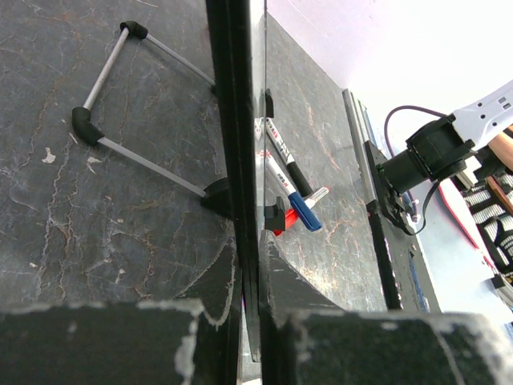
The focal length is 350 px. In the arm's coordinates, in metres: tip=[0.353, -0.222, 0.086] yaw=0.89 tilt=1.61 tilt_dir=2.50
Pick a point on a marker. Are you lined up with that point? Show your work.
Marker: pixel (307, 216)
Where the gripper would land, going straight down: (162, 302)
Error right in the picture ≈ 0.121 m
Error up in the picture ≈ 0.117 m
Picture right, in the arm's axes = (cos(yaw), sin(yaw)) = (cos(0.89), sin(0.89)) = (0.629, 0.777)
Picture up, in the arm's axes = (-sin(yaw), cos(yaw)) = (-0.777, 0.629)
Move = error right × picture right + error up × picture up = 0.121 × (0.629, 0.777) + 0.117 × (-0.777, 0.629) = (-0.015, 0.168) m
Target = tip + move = (0.353, -0.222) + (-0.015, 0.168) = (0.338, -0.054) m
Length of the move = √((-0.015)² + 0.168²) = 0.169 m
Lined up (within 0.02 m)? 0.169 ≥ 0.02, so no
